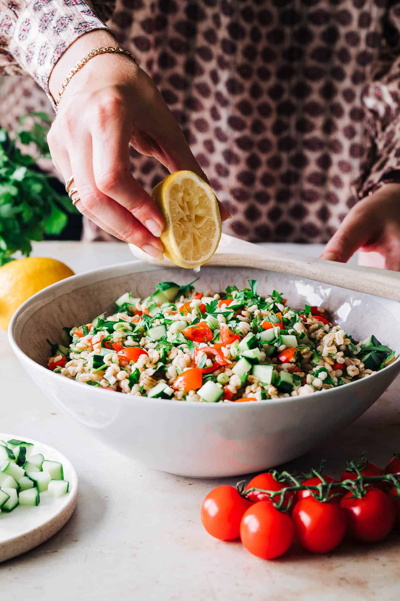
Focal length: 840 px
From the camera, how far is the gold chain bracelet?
Approximately 0.583 metres.

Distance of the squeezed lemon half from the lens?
Maybe 0.595 metres.

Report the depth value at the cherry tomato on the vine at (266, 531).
Roughly 0.462 metres from the viewpoint.

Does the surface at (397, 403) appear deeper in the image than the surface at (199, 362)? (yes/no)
yes

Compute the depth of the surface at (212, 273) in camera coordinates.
Close to 0.714 metres.

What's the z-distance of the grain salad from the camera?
The camera is 0.546 metres from the grain salad.

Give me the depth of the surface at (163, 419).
0.476 metres, roughly.

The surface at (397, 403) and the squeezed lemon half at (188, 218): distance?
My estimate is 0.216 metres.

